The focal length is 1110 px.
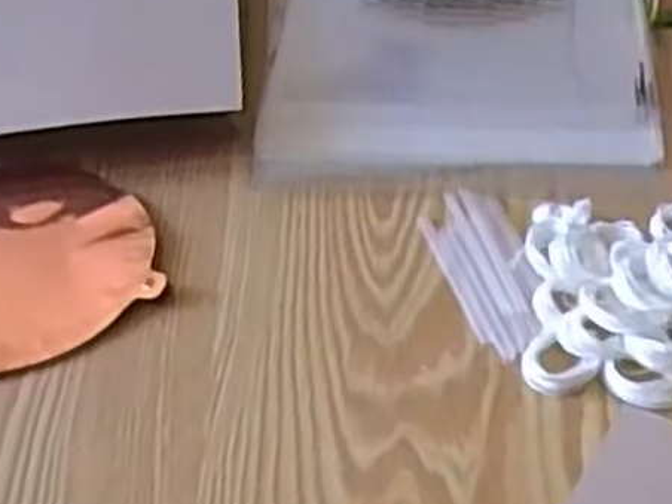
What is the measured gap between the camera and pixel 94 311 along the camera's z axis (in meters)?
0.505

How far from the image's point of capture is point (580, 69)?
59.6 cm

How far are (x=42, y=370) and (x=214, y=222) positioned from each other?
0.109m

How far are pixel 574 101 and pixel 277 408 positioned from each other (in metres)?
0.236

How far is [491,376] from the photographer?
472mm

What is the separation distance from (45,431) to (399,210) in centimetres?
19.3

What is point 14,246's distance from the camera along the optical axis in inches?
21.45

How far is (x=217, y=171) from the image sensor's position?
1.866 ft

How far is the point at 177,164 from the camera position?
0.575 metres

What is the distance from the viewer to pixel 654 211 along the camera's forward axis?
518 mm

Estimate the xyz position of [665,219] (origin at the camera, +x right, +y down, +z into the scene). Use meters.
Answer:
(0.151, -0.016, 0.514)

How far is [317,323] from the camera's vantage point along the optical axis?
499 mm

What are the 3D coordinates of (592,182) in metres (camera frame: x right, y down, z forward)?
(0.125, -0.035, 0.543)

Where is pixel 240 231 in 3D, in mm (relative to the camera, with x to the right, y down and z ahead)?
(-47, -11, 541)

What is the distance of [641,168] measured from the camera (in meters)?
0.548

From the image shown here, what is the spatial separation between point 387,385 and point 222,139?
176 millimetres
